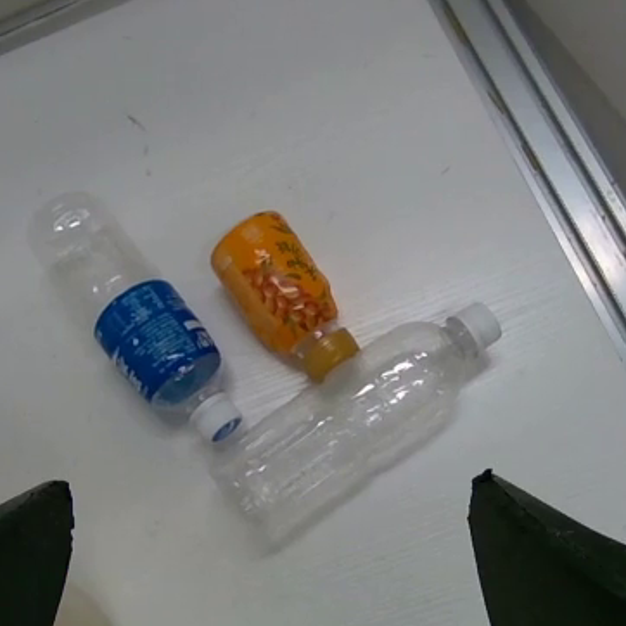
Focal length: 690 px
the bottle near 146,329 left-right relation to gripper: left
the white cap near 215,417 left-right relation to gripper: left
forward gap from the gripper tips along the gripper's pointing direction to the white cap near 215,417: 20.5 cm
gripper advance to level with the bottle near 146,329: 24.7 cm
